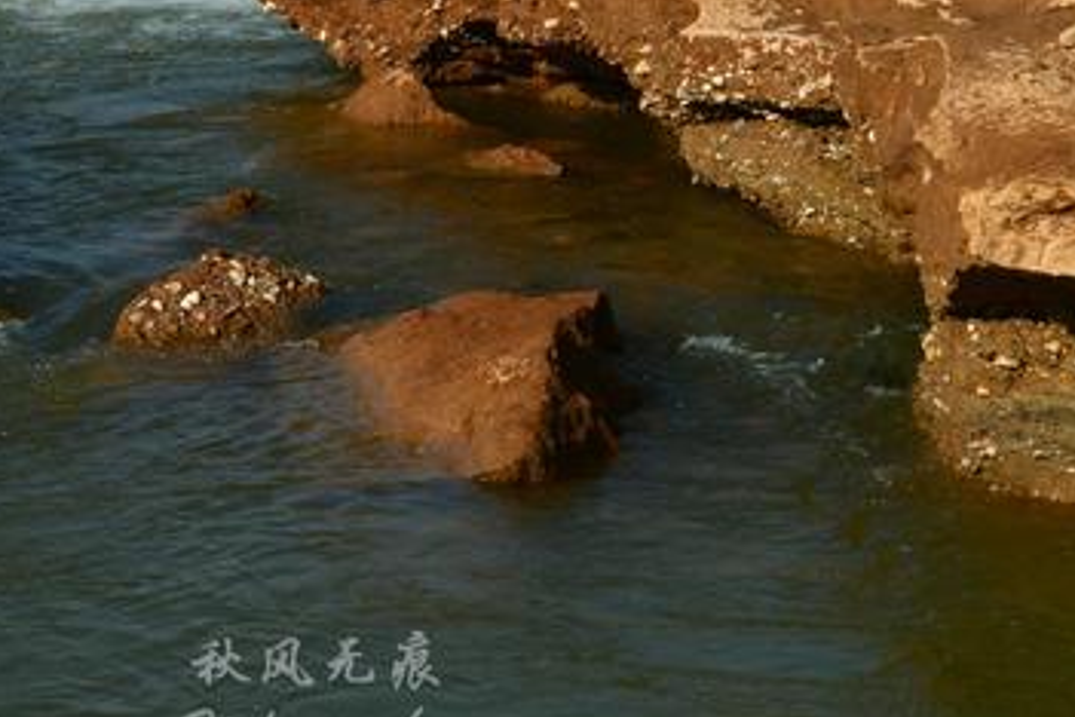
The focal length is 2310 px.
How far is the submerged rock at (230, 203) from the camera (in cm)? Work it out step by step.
Opposite edges: (196, 212), (264, 196)
Actual size ≈ 33.8 cm
Apparent size = √((264 − 196)² + (212 − 196)²) = 70 px
Depth = focal length × actual size ÷ apparent size = 2310 × 33.8 ÷ 70 = 1115.4 cm
